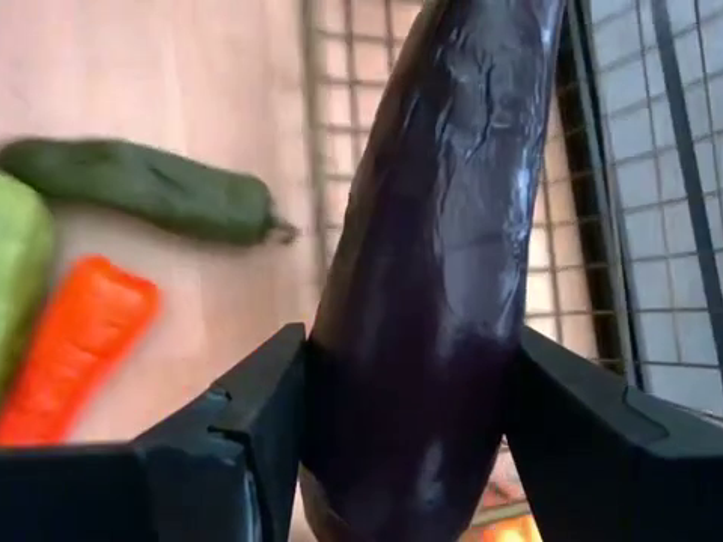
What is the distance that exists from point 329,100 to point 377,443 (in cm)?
23.4

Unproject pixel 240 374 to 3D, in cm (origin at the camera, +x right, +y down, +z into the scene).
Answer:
(-2.0, 1.7, 7.9)

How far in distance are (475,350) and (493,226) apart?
22 millimetres

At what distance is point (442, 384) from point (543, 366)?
0.056 ft

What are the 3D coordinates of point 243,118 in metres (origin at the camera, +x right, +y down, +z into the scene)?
(-0.064, -0.083, 0.264)

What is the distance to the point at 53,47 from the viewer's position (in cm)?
23.7

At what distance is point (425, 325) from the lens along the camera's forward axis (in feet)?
0.273

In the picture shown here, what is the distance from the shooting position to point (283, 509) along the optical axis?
0.271ft

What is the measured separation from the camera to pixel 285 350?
0.090 meters

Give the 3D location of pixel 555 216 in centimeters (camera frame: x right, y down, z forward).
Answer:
(12.6, -3.6, 32.0)

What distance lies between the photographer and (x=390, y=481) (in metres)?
0.084

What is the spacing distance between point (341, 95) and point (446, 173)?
216 millimetres

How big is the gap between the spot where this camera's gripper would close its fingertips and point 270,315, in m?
0.158

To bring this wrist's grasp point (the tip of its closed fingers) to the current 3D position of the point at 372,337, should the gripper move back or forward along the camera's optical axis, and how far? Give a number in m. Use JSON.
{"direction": "back", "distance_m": 0.024}

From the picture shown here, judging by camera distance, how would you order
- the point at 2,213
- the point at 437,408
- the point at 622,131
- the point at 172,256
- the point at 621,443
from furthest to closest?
the point at 622,131 → the point at 172,256 → the point at 2,213 → the point at 437,408 → the point at 621,443

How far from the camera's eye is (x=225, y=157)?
0.854ft

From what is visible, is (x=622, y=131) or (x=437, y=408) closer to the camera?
(x=437, y=408)

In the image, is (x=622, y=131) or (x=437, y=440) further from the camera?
(x=622, y=131)

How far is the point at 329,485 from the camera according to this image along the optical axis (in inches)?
3.43

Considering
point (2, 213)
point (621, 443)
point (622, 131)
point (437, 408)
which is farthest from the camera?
point (622, 131)

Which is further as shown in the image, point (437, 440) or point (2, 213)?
point (2, 213)

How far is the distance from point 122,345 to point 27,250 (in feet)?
0.178

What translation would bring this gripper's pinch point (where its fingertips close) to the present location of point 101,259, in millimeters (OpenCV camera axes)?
(-120, -23, 98)

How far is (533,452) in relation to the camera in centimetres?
8.4

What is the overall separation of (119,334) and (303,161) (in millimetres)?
131

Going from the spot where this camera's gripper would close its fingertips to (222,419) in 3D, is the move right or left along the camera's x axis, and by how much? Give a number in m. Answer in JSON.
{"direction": "left", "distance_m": 0.027}

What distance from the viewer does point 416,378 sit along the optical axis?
83mm
